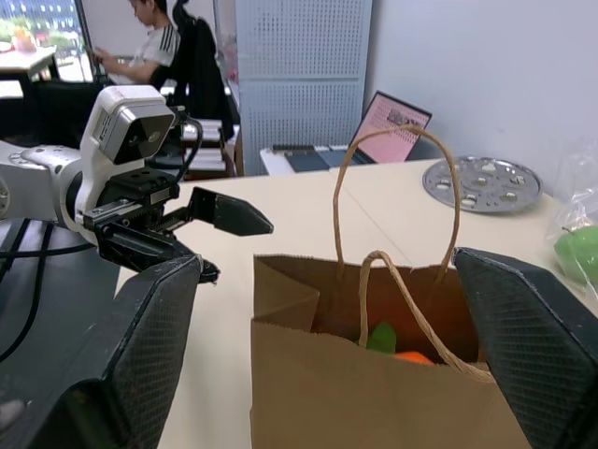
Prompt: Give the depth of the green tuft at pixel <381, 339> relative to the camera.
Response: around 29.7 centimetres

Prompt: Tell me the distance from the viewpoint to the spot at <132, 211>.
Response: around 23.9 centimetres

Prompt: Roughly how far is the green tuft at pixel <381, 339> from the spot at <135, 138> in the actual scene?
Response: around 23.4 centimetres

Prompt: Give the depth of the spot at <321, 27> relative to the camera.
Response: around 113.3 centimetres

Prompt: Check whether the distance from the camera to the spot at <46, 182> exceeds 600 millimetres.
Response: no

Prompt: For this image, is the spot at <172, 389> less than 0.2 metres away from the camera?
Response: yes

